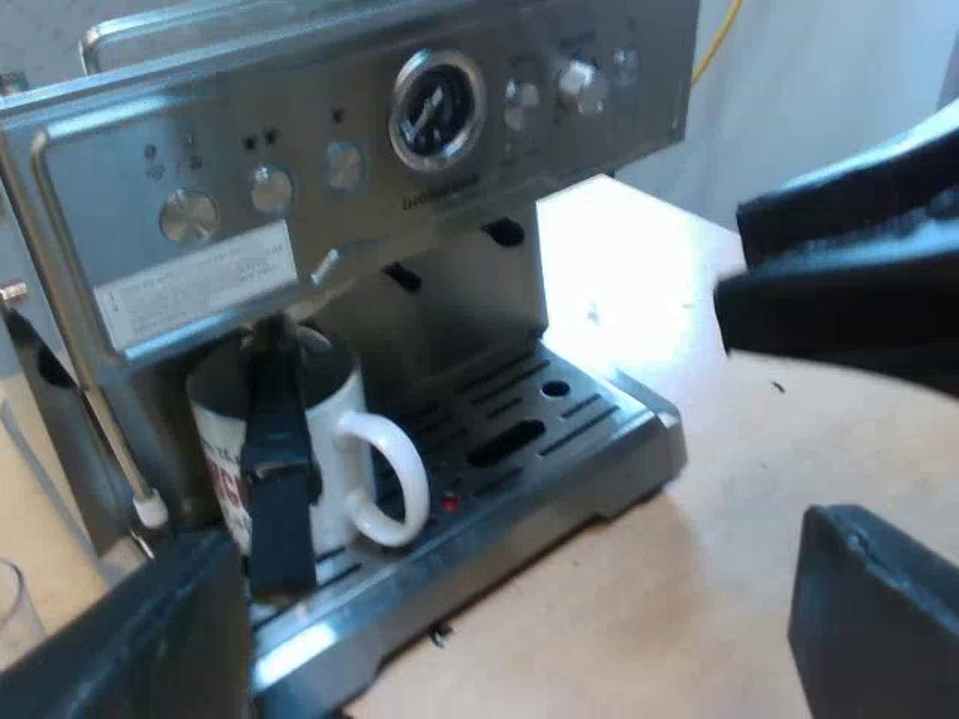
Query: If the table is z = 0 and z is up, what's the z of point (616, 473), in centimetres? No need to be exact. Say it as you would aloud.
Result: four centimetres
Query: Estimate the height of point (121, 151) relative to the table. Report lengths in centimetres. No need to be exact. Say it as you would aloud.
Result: thirty centimetres
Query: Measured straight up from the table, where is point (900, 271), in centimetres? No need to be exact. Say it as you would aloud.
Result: thirty-one centimetres
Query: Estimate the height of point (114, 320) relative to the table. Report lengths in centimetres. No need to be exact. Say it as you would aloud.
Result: twenty-four centimetres
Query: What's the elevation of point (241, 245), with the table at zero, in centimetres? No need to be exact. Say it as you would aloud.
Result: twenty-six centimetres
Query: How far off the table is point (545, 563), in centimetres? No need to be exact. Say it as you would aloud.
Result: zero centimetres
